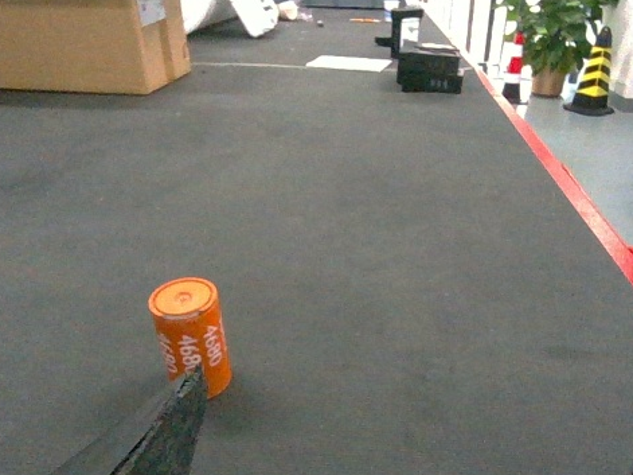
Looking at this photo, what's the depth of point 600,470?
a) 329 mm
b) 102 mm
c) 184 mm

a

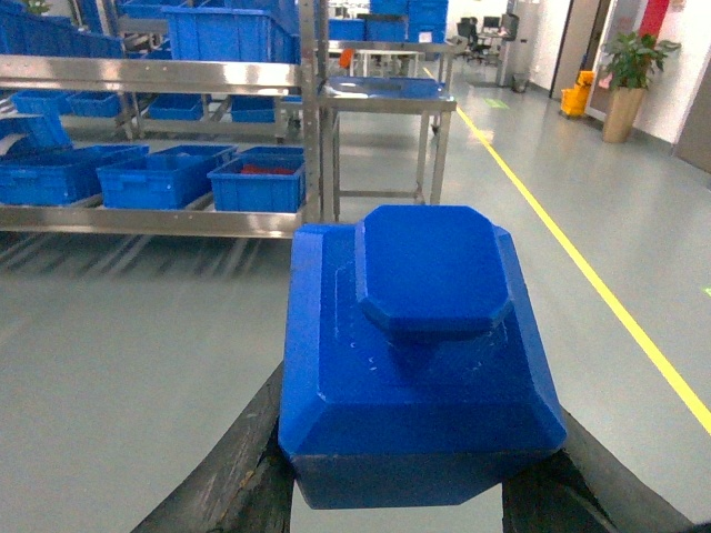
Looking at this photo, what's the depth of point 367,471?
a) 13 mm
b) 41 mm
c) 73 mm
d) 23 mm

c

